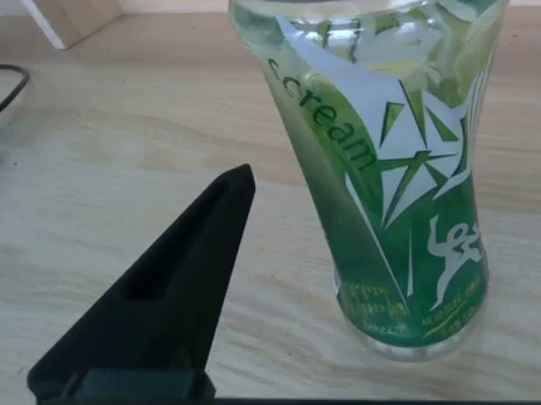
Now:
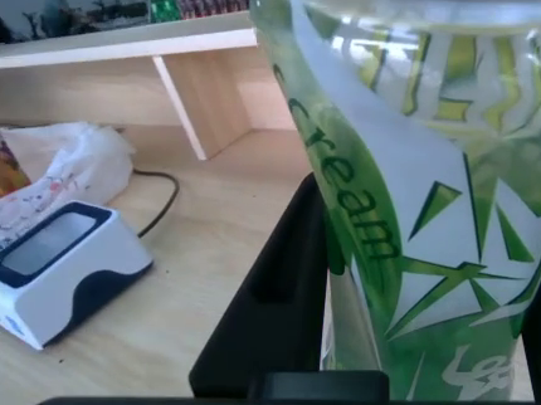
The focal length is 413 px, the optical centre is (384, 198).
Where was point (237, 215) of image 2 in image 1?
[103, 102]
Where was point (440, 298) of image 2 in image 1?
moved
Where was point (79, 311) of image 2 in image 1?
out of view
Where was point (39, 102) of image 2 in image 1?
out of view
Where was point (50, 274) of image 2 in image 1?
out of view
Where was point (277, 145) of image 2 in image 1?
[154, 28]
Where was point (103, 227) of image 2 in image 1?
out of view
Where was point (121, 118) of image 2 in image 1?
out of view
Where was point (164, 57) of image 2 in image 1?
out of view
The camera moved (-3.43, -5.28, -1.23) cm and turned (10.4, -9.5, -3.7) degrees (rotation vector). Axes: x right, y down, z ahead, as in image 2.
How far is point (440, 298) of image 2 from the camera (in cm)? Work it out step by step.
Match in image 1: it moved, so can't triangulate
Estimated depth ≈ 8.2 cm
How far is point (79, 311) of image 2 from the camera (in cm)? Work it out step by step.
Match in image 1: out of view, so can't triangulate
Estimated depth ≈ 36.5 cm
